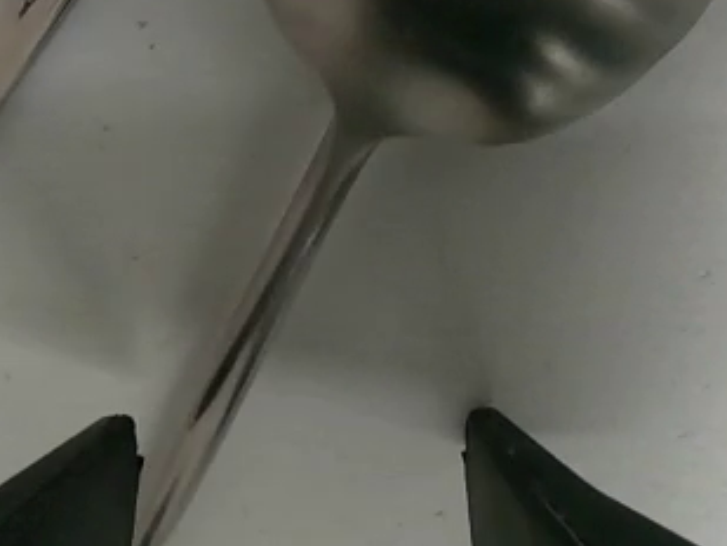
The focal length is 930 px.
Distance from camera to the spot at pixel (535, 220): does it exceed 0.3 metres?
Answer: no
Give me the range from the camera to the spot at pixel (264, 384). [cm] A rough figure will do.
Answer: 15
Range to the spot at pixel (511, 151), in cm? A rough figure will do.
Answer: 12
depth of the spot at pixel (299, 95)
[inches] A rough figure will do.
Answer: 5
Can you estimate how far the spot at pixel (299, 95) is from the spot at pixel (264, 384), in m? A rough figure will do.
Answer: 0.05
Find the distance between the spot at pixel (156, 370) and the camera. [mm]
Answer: 157
